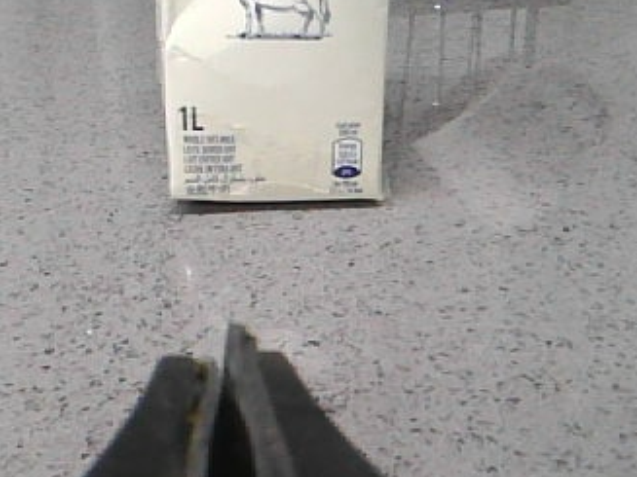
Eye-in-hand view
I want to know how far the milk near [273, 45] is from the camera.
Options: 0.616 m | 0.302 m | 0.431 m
0.302 m
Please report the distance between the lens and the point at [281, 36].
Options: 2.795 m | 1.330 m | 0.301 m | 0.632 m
0.301 m
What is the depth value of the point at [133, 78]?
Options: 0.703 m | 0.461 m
0.461 m
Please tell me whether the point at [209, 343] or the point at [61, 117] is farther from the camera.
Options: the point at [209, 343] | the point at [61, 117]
the point at [61, 117]
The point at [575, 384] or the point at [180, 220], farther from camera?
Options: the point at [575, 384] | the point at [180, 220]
the point at [180, 220]
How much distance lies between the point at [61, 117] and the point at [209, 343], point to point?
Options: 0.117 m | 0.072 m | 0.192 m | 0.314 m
0.192 m
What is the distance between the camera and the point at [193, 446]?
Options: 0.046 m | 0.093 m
0.093 m
